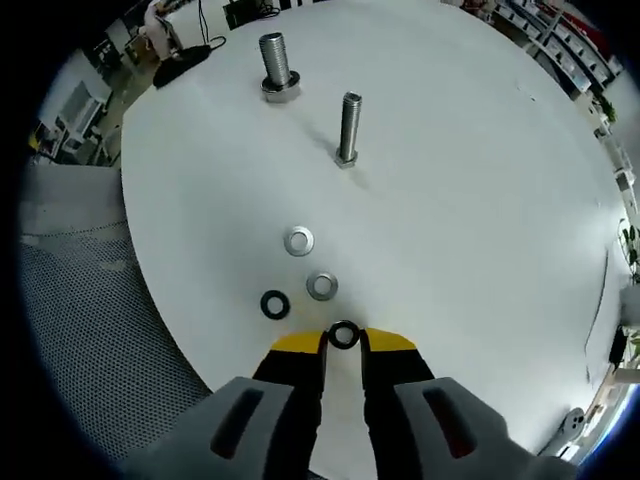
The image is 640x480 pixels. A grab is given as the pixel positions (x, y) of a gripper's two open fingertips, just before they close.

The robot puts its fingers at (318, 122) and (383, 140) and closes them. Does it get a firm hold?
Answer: Yes

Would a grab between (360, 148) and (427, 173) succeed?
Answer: No

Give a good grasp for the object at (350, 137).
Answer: [[327, 149], [364, 119]]

